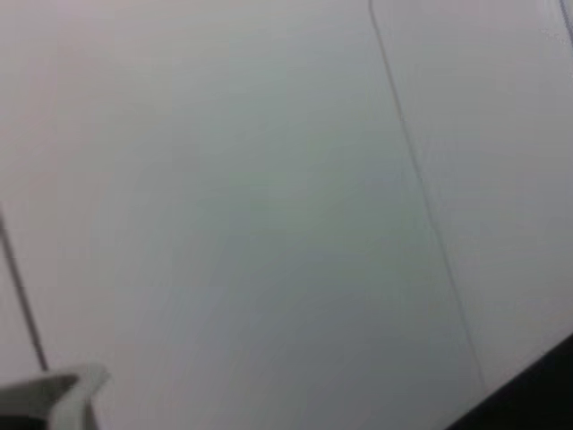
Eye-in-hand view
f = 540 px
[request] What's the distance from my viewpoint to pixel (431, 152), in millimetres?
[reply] Around 540 millimetres.
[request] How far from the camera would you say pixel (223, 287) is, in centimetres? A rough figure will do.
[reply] 42 centimetres, roughly.
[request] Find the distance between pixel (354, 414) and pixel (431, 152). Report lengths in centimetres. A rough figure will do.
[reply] I get 26 centimetres.
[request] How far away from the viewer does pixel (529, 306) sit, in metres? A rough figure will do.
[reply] Roughly 0.59 metres.
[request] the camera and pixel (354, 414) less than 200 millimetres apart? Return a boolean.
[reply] false
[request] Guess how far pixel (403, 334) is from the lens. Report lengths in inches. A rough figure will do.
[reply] The depth is 20 inches.
